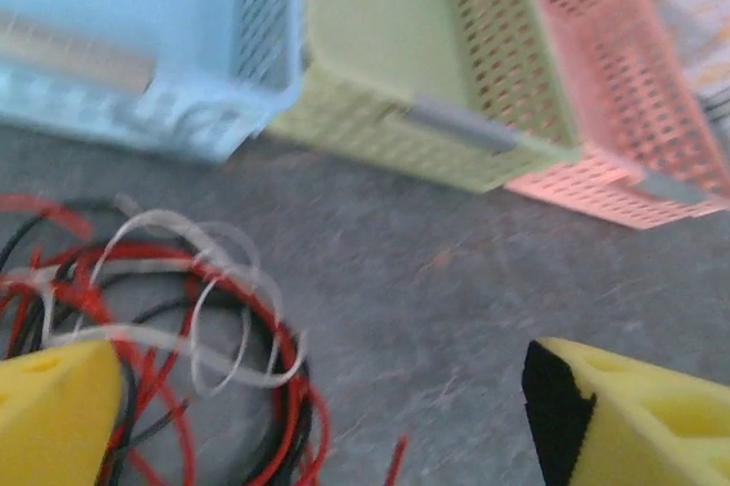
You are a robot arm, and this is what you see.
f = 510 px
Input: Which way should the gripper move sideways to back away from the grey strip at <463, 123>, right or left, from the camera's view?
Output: Left
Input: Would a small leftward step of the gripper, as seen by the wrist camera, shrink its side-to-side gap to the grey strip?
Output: No
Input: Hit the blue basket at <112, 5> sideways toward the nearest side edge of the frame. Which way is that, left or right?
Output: Left
